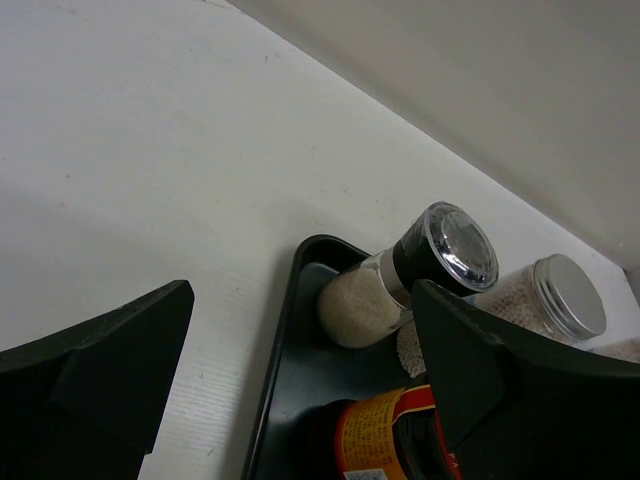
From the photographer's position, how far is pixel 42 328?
0.217 meters

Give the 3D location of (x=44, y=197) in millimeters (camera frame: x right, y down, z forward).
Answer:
(-175, -31, 252)

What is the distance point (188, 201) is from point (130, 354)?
0.731ft

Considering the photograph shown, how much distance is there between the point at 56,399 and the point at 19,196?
0.746 ft

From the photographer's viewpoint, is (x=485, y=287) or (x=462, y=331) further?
(x=485, y=287)

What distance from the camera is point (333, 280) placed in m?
0.322

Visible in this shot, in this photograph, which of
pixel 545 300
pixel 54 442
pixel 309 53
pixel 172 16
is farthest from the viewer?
pixel 309 53

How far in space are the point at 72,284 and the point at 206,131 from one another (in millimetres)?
182

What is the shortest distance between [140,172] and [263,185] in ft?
0.350

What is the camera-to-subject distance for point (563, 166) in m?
0.637

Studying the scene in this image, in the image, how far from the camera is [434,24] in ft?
1.638

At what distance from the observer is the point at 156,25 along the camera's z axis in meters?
0.390

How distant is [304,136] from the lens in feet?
1.410

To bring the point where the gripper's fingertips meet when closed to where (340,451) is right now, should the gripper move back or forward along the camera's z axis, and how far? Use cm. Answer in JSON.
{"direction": "forward", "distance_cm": 7.4}

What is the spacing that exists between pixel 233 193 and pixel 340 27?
324 millimetres

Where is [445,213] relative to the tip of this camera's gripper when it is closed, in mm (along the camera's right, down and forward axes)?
(88, -37, 96)

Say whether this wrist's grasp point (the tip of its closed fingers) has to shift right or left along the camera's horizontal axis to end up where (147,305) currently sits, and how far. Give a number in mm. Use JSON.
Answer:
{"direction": "left", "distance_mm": 44}

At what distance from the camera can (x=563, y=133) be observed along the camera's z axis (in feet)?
1.941

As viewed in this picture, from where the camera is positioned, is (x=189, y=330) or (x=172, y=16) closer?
(x=189, y=330)

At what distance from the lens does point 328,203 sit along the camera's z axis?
39.6cm

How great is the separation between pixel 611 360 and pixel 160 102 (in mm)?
363

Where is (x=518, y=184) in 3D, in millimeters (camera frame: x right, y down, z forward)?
(358, -106, 673)

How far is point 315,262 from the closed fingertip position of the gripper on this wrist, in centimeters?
19.6

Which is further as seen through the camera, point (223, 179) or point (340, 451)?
point (223, 179)

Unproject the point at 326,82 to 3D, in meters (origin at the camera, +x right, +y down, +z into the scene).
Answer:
(0.018, -0.214, 0.511)

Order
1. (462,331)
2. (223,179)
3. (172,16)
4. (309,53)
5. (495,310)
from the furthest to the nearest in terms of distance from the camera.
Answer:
1. (309,53)
2. (172,16)
3. (223,179)
4. (495,310)
5. (462,331)

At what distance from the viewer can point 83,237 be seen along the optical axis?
0.253 metres
